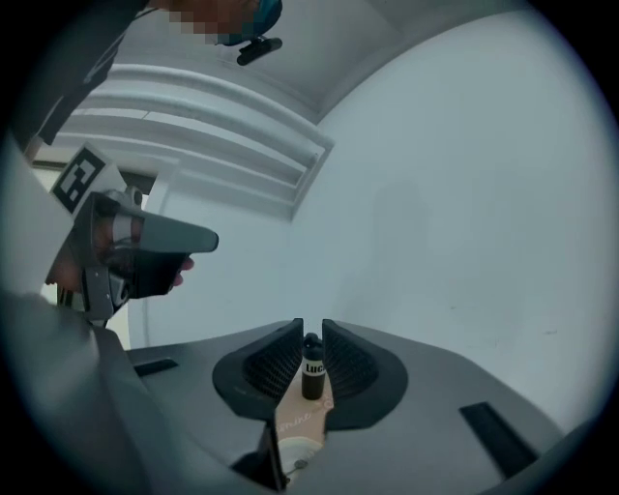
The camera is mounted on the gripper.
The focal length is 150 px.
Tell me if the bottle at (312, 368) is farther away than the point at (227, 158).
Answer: no
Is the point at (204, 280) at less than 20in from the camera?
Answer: no
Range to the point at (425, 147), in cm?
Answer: 38.6cm
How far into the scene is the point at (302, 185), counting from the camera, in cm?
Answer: 114.4cm
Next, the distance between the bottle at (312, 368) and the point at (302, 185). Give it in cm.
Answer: 117.4cm
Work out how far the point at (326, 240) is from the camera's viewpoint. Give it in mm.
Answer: 767mm
